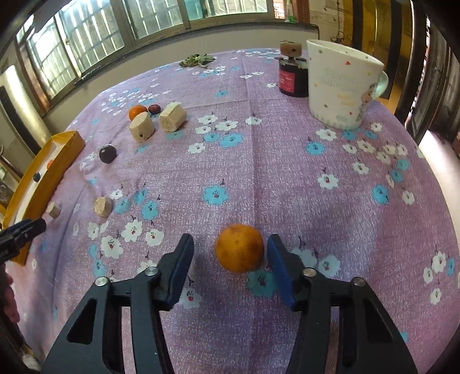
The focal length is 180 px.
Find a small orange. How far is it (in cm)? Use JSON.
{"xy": [238, 247], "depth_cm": 10.2}
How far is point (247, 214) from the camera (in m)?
0.141
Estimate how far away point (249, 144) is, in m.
0.187
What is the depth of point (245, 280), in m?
0.112
